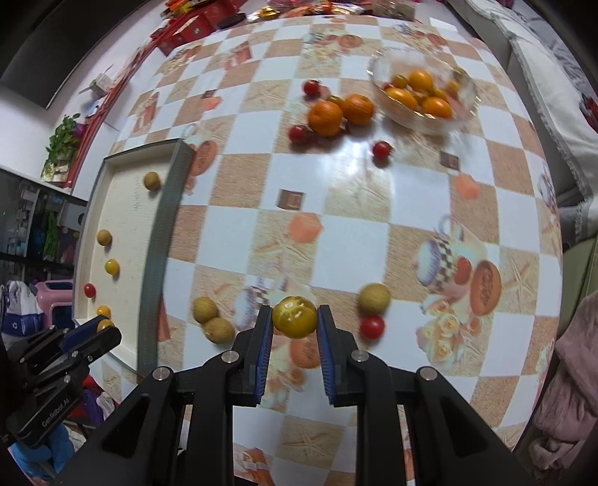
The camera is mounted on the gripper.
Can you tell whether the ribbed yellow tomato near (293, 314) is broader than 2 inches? No.
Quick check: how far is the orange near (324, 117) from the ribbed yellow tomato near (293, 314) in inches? From the orange near (324, 117) to the ribbed yellow tomato near (293, 314) it is 7 inches.
